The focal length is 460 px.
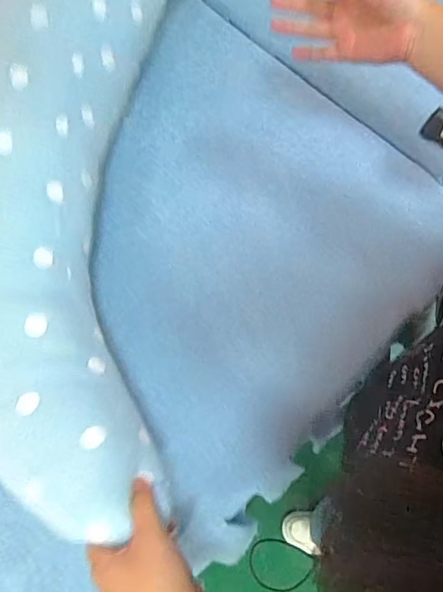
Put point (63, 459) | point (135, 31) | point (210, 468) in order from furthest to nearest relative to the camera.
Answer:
point (135, 31) > point (210, 468) > point (63, 459)

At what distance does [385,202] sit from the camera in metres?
0.600

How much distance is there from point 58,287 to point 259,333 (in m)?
0.234

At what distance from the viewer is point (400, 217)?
1.933ft

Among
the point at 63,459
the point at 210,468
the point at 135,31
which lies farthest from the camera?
the point at 135,31

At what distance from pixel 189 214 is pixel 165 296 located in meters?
0.119

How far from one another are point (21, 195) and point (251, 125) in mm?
331

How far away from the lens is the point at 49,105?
1.855 feet

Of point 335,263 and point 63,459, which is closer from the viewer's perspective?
point 63,459

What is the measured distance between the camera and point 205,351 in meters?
0.591

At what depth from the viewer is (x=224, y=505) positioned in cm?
53.5

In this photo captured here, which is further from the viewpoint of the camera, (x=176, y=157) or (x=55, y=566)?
(x=176, y=157)

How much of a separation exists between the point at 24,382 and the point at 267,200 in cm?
37.1

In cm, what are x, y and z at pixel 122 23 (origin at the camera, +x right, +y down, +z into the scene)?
(-11.3, -34.3, 61.8)

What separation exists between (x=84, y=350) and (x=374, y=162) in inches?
17.79

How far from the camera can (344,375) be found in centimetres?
55.8

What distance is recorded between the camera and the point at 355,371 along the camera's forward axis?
55.8cm

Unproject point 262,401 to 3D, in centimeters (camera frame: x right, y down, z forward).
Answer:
(5.9, 13.2, 55.7)

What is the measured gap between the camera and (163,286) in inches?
24.48

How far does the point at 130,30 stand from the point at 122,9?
0.075 ft

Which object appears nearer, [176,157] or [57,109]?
[57,109]

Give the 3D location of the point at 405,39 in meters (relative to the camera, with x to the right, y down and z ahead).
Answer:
(0.189, -0.254, 0.437)

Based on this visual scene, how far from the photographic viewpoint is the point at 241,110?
0.691 m
